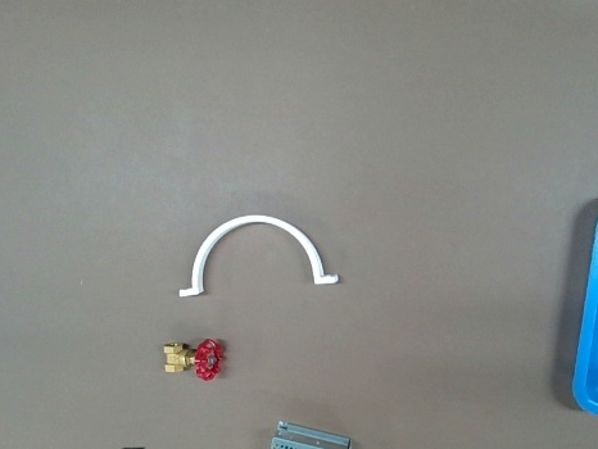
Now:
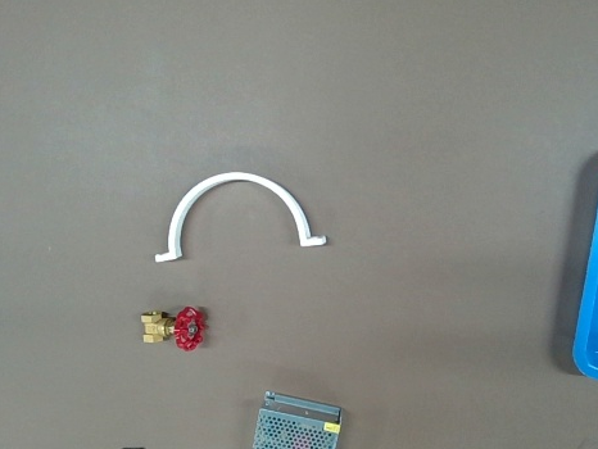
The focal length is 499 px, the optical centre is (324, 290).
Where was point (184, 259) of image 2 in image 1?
[205, 294]
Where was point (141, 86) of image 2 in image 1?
[173, 137]
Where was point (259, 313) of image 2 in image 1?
[275, 346]
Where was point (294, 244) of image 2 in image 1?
[308, 282]
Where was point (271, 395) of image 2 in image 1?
[284, 425]
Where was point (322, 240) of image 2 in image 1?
[335, 278]
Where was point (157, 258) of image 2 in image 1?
[180, 293]
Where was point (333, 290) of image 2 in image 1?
[344, 325]
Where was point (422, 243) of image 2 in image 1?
[428, 282]
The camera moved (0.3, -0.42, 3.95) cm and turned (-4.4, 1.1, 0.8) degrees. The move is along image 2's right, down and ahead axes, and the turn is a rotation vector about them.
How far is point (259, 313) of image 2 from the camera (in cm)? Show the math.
In image 1: (275, 346)
Lens distortion: small
Corrected for the turn = (275, 346) rotated by (4.4, -1.1, -0.8) degrees = (266, 308)
Disparity in x = 266 − 259 = 7 px, too small to triangulate
Depth ≈ 60.7 cm
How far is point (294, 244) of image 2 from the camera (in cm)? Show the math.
In image 1: (308, 282)
Lens distortion: small
Corrected for the turn = (308, 282) rotated by (4.4, -1.1, -0.8) degrees = (298, 244)
Disparity in x = 298 − 294 = 4 px, too small to triangulate
Depth ≈ 58.9 cm
